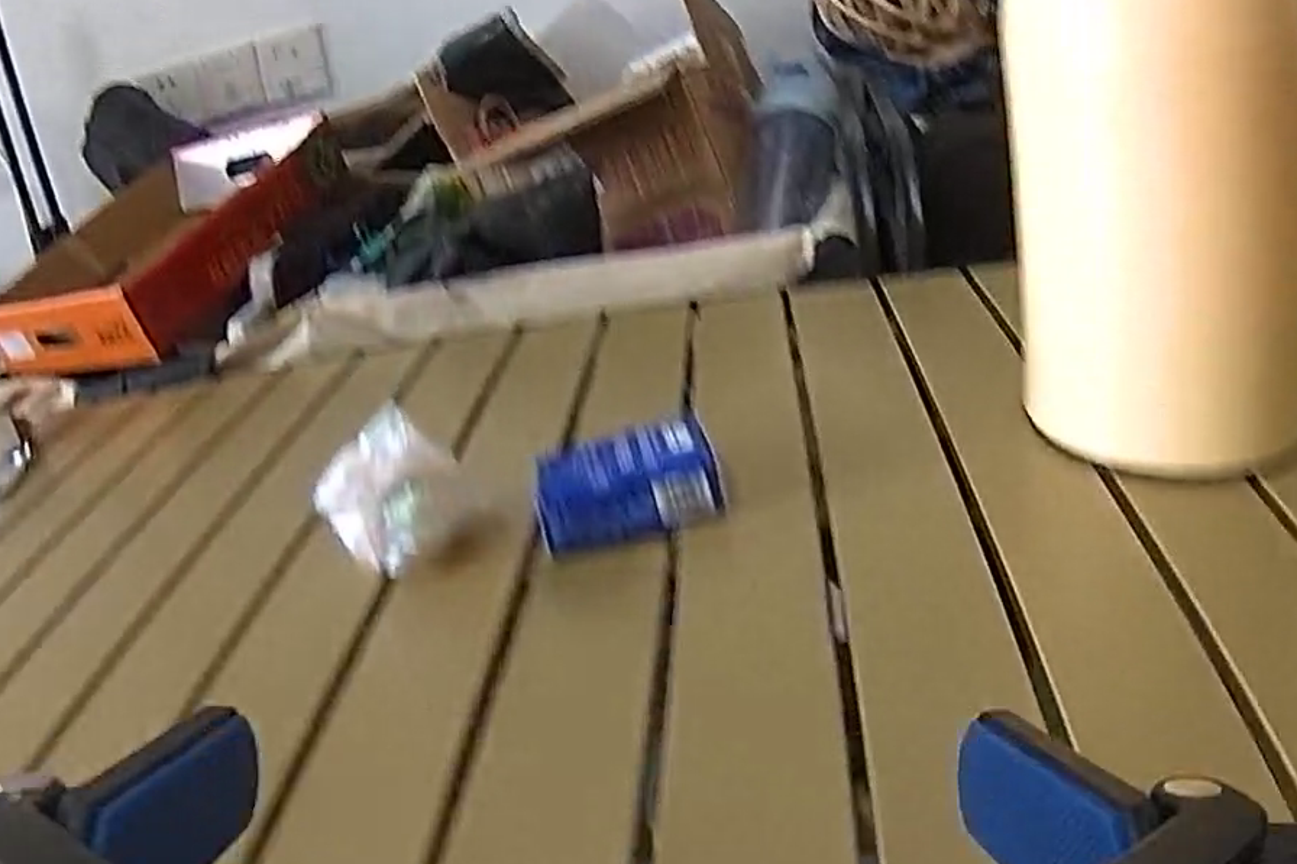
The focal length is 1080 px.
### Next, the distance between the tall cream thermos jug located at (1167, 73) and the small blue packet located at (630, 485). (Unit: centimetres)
26.3

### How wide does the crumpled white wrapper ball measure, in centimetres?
6.1

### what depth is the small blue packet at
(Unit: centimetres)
43.3

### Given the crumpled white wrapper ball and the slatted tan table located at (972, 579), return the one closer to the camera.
slatted tan table

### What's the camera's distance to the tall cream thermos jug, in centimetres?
33.1

